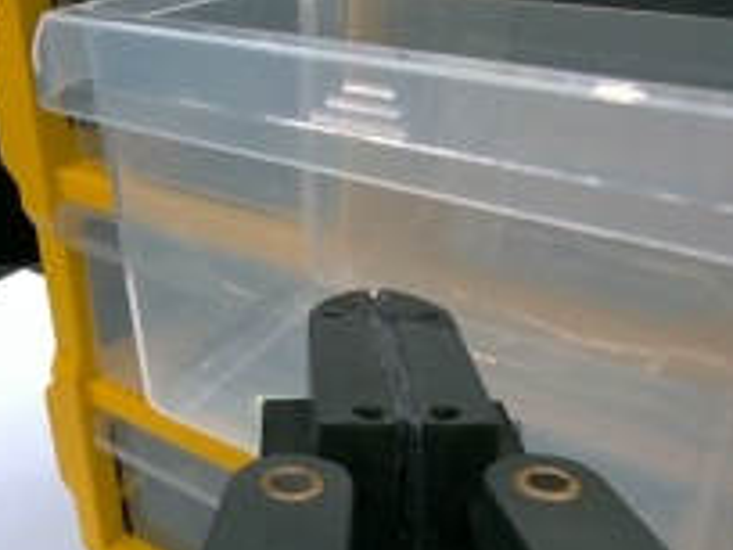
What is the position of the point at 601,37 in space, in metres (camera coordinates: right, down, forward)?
(0.051, -0.052, 0.178)

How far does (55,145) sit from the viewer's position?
0.914ft

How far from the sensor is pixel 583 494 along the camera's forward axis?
0.241 ft

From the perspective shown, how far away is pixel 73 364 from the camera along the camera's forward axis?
0.317 metres

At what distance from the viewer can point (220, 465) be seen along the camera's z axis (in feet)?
0.981

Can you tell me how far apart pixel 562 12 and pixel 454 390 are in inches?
4.69

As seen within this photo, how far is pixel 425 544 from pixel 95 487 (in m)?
0.299

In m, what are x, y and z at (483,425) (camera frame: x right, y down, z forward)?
(0.012, 0.016, 0.084)

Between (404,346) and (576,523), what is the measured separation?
0.040m

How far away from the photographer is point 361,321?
0.120 metres

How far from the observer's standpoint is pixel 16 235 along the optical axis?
5.300 ft

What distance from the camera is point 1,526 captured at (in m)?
0.401

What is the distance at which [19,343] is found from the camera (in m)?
0.563

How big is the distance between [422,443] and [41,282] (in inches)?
24.77

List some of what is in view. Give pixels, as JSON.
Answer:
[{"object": "drawer", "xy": [501, 221]}]
